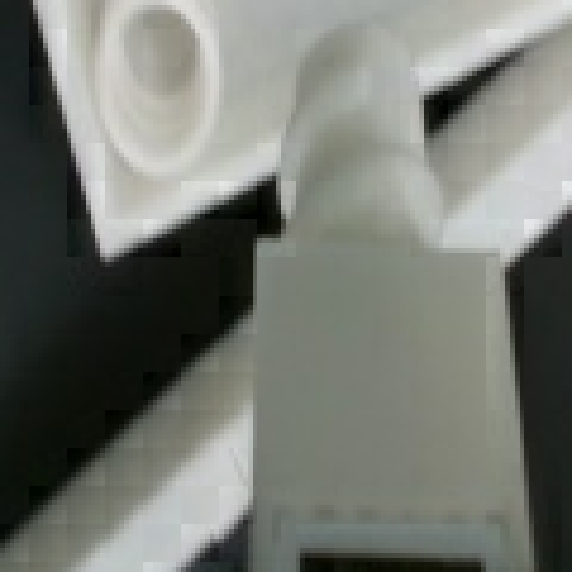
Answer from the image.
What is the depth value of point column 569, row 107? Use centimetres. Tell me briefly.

Point column 569, row 107 sits about 23 cm away.

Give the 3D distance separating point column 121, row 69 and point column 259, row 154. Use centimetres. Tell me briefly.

It comes to 4 cm.

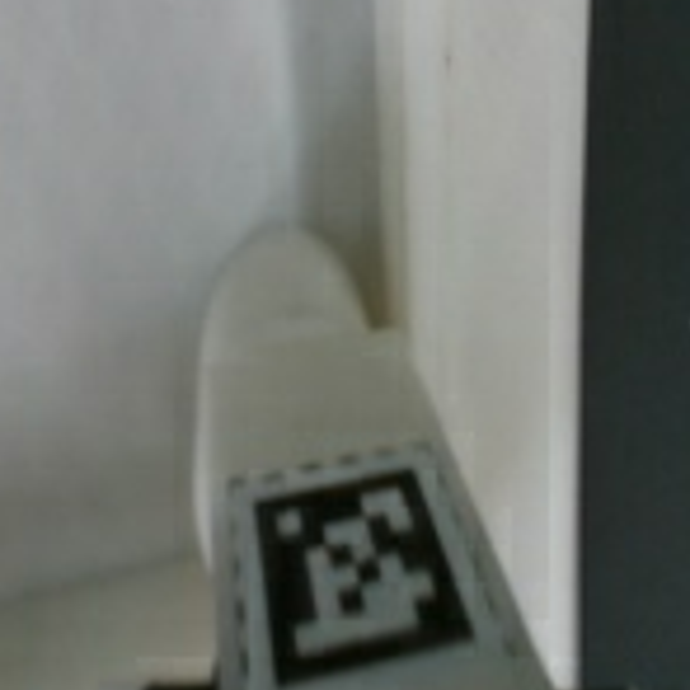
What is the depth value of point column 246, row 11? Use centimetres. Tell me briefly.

Point column 246, row 11 sits about 12 cm away.

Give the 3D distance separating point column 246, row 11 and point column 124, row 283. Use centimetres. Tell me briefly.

It comes to 3 cm.

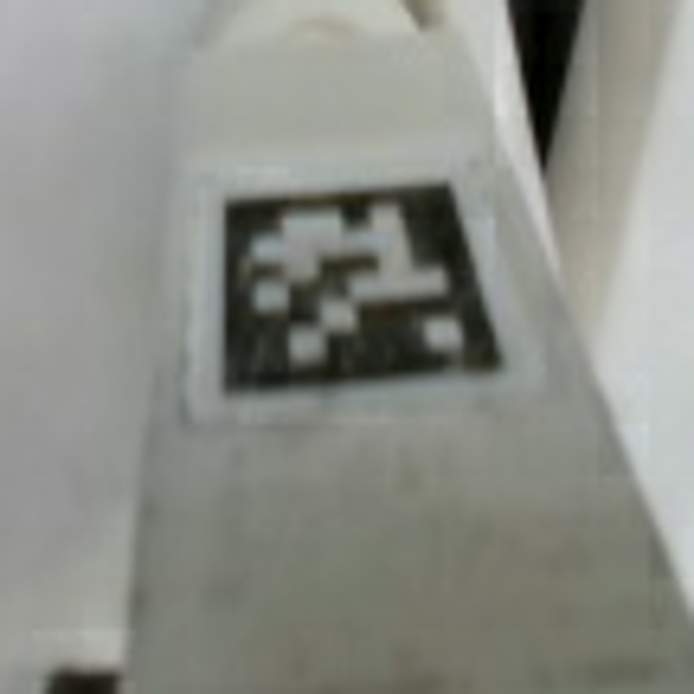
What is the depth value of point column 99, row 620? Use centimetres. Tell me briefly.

Point column 99, row 620 sits about 14 cm away.

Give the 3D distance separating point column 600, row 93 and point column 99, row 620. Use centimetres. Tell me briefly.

It comes to 8 cm.

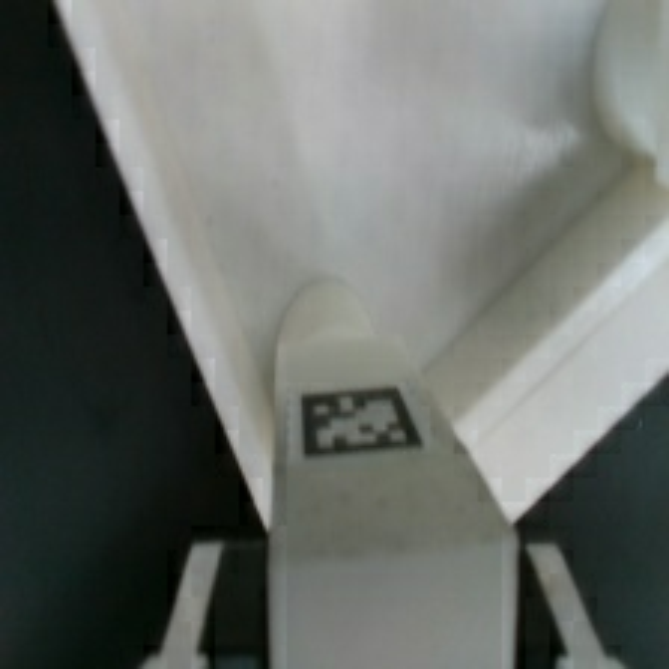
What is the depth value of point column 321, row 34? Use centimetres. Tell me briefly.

Point column 321, row 34 sits about 13 cm away.

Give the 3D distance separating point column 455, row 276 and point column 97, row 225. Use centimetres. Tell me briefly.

It comes to 11 cm.

